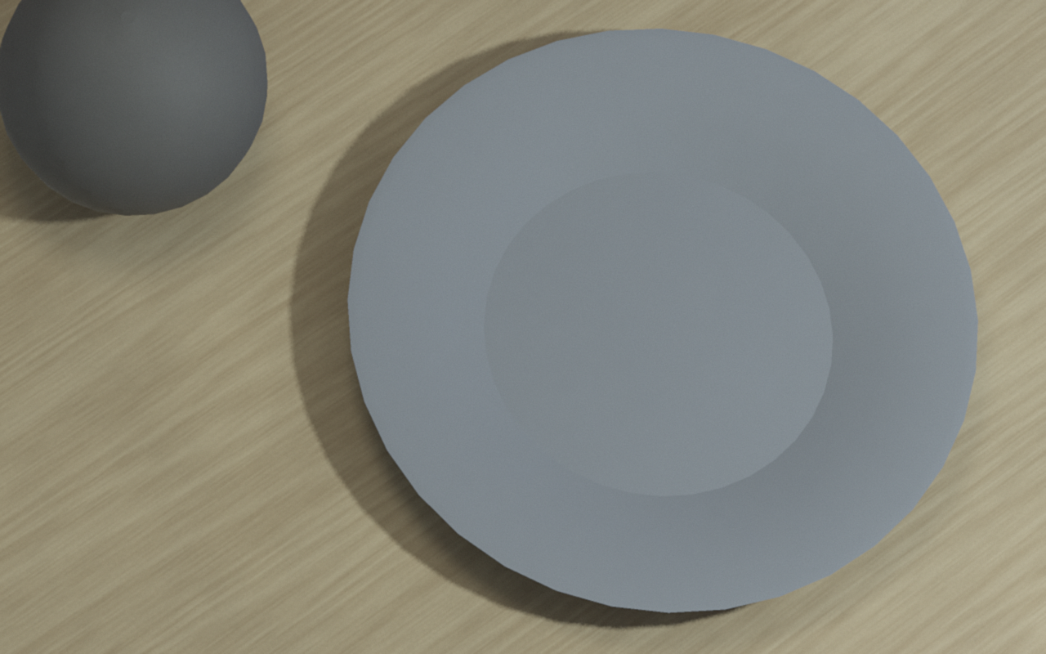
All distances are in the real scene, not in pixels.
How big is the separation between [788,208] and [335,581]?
5.99 inches

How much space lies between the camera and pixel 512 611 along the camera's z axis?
2.761 ft

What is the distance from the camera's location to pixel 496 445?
2.784 feet

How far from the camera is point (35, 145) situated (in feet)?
2.734

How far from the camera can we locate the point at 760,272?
34.52 inches

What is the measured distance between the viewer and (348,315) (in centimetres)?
86.8

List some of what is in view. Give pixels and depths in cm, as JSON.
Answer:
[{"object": "plate", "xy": [663, 320], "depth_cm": 87.0}]

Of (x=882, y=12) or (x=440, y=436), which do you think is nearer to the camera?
(x=440, y=436)

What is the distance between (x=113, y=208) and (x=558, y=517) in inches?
5.22

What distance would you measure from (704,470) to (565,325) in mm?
51

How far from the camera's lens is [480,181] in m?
0.873

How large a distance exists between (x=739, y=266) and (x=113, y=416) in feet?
0.533

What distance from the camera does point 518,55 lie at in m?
0.881

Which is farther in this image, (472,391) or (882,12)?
(882,12)

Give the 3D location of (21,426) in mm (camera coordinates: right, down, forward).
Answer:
(-124, 24, 851)

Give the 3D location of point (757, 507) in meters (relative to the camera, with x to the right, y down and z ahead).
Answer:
(0.058, 0.044, 0.847)

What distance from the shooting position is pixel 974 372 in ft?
2.808
